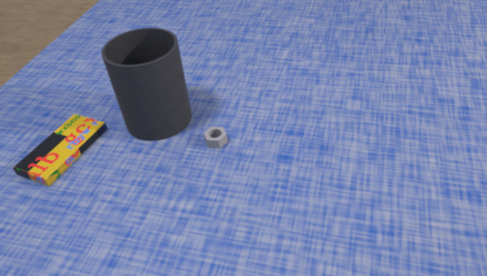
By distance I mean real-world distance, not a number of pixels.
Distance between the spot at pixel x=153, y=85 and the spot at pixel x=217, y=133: 6 cm
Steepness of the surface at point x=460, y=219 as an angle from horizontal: 0 degrees
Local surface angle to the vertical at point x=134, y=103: 0 degrees
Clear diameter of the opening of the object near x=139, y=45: 5 cm
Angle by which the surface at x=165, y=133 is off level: 90 degrees
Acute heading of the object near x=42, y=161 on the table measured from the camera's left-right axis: 65 degrees
